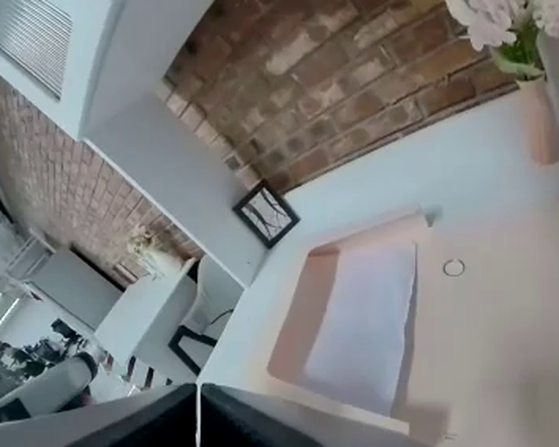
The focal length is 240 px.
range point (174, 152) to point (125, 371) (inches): 69.2
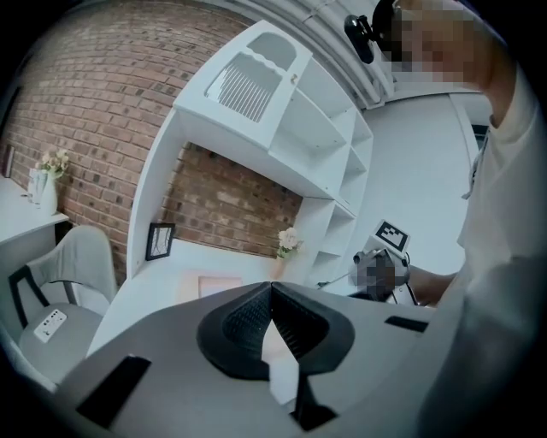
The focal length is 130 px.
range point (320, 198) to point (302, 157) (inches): 11.2
